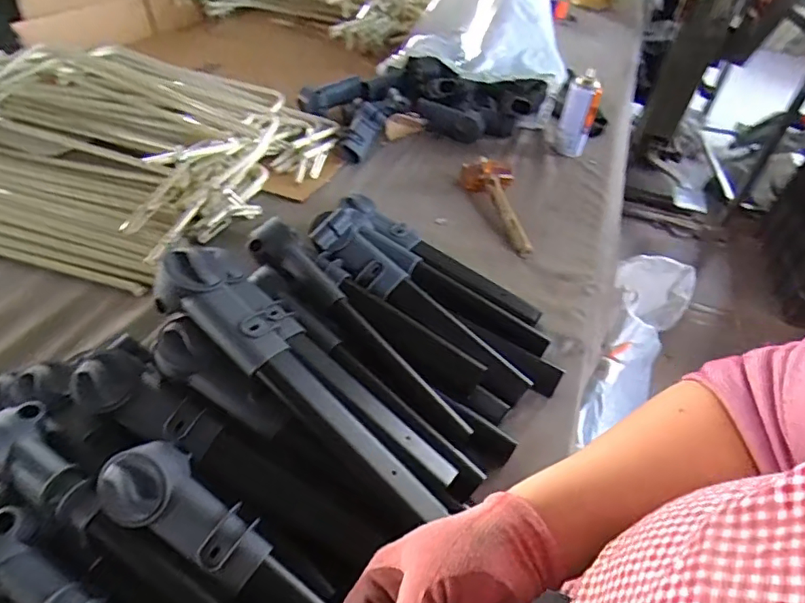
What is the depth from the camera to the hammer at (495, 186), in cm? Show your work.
Edges: (462, 165), (532, 250)
Real size parallel to the image plane: about 21.2 cm
Size in the image = sqrt((532 - 462)^2 + (250 - 165)^2) = 110 px
Focal length: about 520 px
Distance from the camera = focal length * real size / size in the image = 520 * 21.2 / 110 = 100.2 cm
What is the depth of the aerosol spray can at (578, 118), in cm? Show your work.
Edges: (591, 68), (565, 156)
Real size parallel to the image plane: about 20.8 cm
Size in the image = sqrt((591 - 565)^2 + (156 - 68)^2) = 92 px
Distance from the camera = focal length * real size / size in the image = 520 * 20.8 / 92 = 117.6 cm
